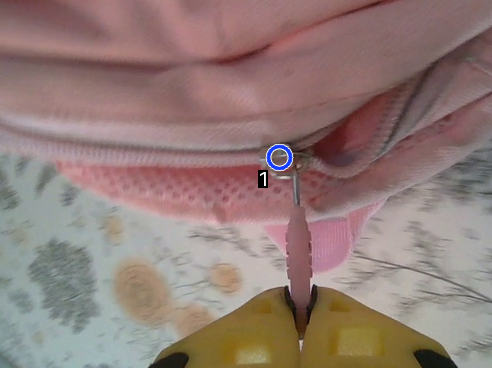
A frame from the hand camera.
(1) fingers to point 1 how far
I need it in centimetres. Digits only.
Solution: 4.0
